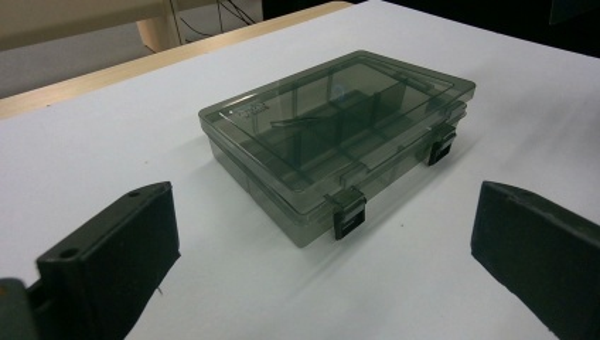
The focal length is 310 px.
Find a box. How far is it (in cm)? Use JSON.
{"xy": [333, 133], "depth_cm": 27.6}
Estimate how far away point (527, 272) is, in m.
0.069
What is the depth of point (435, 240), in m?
0.215
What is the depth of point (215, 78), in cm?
40.7
